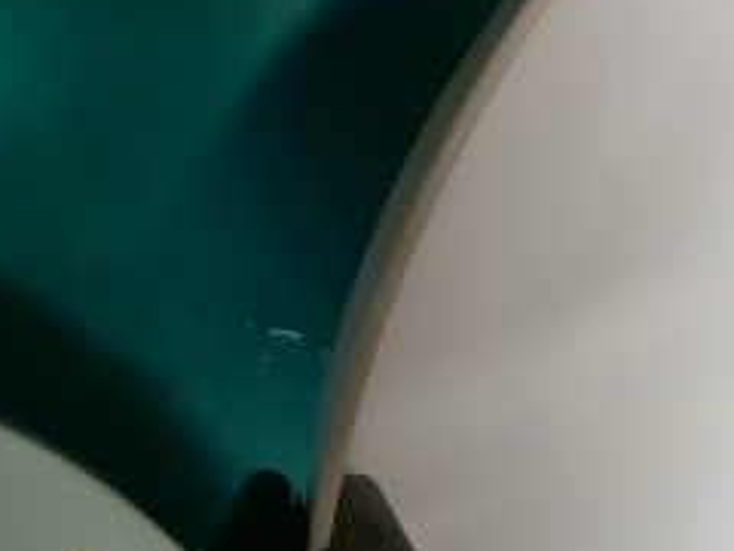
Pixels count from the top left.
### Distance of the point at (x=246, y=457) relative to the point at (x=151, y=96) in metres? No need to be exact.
0.07 meters

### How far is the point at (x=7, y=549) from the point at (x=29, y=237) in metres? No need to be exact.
0.05 meters

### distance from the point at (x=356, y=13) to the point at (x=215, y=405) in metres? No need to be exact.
0.07 meters

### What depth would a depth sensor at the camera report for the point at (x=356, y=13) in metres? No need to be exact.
0.16 meters

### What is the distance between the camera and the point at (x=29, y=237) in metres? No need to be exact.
0.16 meters

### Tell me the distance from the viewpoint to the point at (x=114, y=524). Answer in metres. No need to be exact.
0.17 meters

